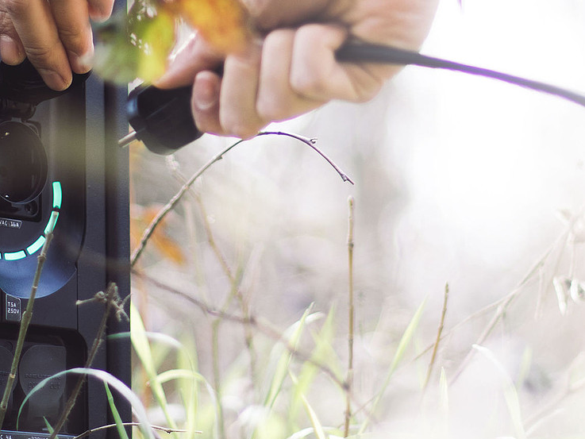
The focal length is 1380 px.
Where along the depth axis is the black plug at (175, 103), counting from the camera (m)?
about 0.665m
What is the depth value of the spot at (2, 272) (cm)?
about 73.4cm
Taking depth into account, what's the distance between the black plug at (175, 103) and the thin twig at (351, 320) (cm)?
about 17.0cm
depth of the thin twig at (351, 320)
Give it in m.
about 0.752m
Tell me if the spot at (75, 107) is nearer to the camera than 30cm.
no
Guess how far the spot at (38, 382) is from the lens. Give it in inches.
about 29.3in
